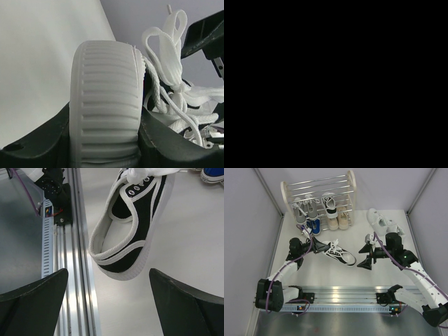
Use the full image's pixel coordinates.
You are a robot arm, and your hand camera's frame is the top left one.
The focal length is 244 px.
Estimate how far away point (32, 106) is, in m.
0.392
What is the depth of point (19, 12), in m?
0.416
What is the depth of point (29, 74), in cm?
40.3
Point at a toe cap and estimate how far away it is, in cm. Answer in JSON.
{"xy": [103, 108], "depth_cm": 9.1}
